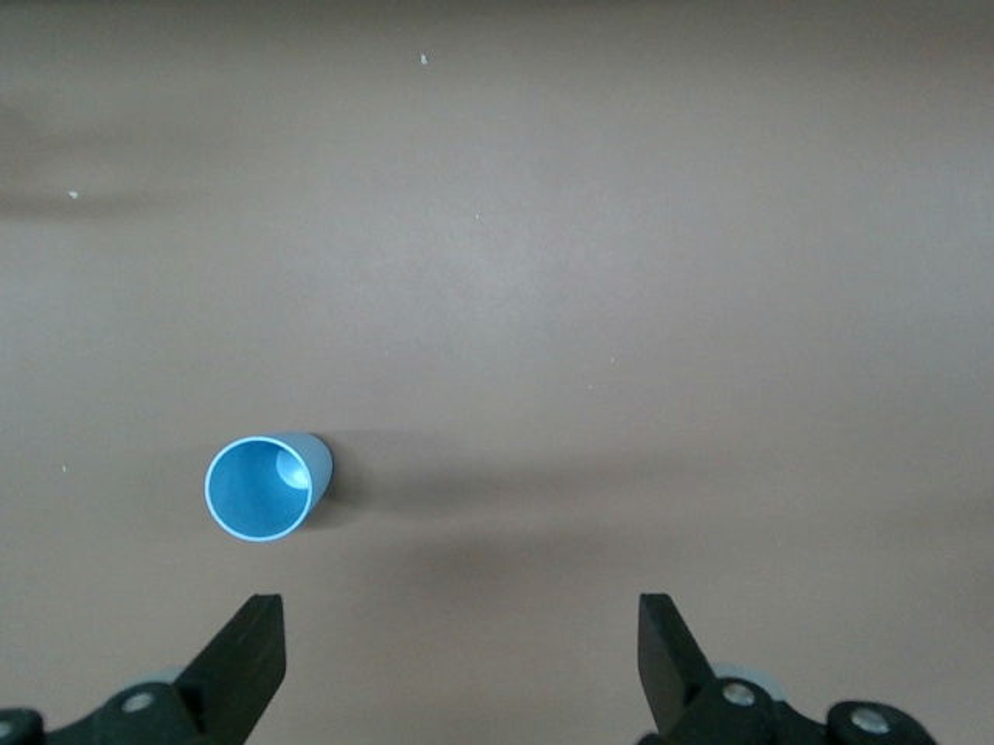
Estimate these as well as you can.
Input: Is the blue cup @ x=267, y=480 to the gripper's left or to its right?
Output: The blue cup @ x=267, y=480? left.
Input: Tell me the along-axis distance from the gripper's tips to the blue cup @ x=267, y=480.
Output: 0.349 m forward.
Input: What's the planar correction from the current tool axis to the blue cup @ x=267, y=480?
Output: It's 0.192 m left and 0.056 m down.
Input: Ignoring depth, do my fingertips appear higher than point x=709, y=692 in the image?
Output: Yes.
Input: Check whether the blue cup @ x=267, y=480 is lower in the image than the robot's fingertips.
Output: No.
